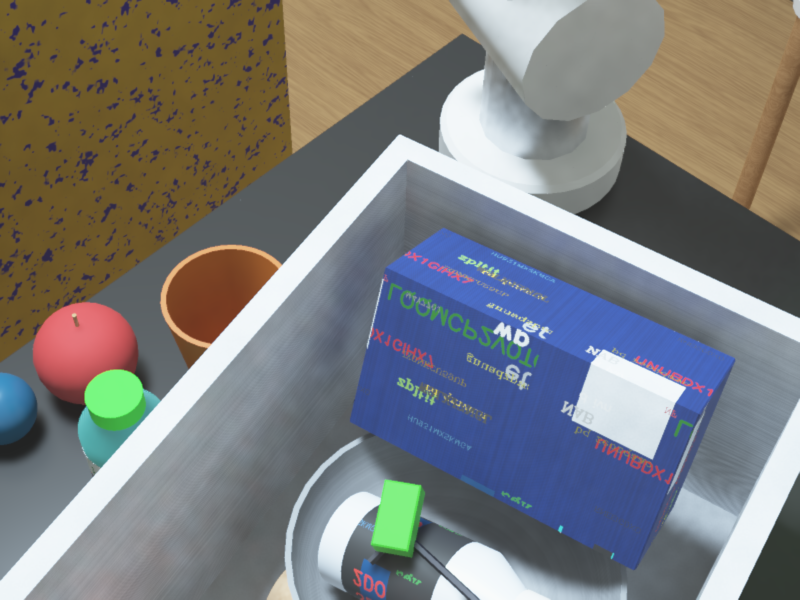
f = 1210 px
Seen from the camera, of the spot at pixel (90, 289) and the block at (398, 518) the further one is the spot at pixel (90, 289).
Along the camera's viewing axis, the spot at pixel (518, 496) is 61.0 cm out.
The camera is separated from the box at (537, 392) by 58.2 cm.
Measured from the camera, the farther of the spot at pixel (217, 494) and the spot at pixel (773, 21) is the spot at pixel (773, 21).
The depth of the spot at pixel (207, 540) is 64.3 cm.
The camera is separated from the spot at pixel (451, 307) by 58.8 cm.
